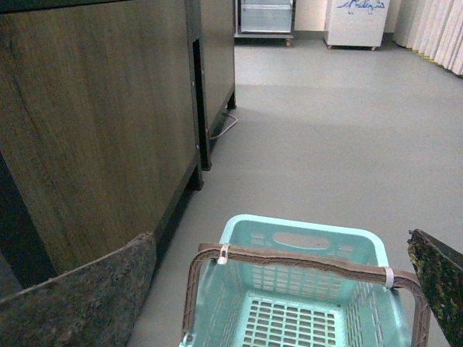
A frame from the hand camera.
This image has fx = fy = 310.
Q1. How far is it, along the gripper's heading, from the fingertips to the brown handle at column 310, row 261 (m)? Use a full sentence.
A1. Depth-wise, along the approach, the brown handle at column 310, row 261 lies in front of the fingers by 0.189m.

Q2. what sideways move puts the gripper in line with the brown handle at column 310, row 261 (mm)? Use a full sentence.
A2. The lateral move that lines the hand up with the brown handle at column 310, row 261 is 66mm to the right.

